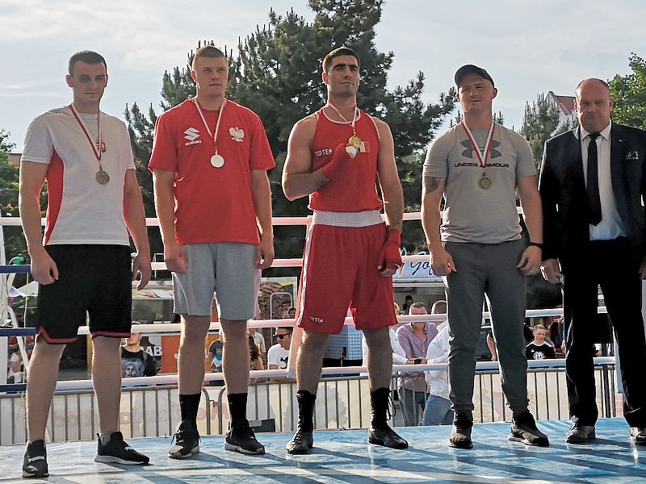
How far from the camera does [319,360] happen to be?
3.93 m

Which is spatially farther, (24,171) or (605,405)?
(605,405)

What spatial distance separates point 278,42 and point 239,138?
1870 centimetres

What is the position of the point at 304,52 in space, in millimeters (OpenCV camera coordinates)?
(-496, -4973, 21440)

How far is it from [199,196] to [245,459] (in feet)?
3.95

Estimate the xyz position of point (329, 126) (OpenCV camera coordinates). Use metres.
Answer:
(0.03, -0.57, 4.01)

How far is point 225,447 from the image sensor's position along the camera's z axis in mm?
3871

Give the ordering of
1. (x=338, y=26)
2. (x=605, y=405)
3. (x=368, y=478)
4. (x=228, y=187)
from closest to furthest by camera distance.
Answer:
(x=368, y=478) → (x=228, y=187) → (x=605, y=405) → (x=338, y=26)

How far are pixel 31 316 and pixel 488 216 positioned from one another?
69.2ft

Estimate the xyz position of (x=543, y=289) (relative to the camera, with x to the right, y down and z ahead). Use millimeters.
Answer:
(6329, 1382, 23553)

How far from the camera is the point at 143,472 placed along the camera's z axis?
3.40 metres

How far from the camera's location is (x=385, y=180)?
13.4 feet

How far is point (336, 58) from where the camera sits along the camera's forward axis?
13.1ft

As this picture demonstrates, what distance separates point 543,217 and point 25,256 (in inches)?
881

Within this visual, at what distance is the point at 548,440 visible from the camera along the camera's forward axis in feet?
13.0

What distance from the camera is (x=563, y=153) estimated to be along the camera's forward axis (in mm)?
4085

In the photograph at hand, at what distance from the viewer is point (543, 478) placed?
3.09 m

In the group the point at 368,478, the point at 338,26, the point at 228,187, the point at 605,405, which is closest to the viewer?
the point at 368,478

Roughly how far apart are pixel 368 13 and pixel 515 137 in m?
19.2

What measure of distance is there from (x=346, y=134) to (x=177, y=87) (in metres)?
19.4

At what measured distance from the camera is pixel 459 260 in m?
3.94

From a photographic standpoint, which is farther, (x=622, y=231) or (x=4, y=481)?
(x=622, y=231)

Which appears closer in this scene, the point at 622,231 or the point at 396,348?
the point at 622,231
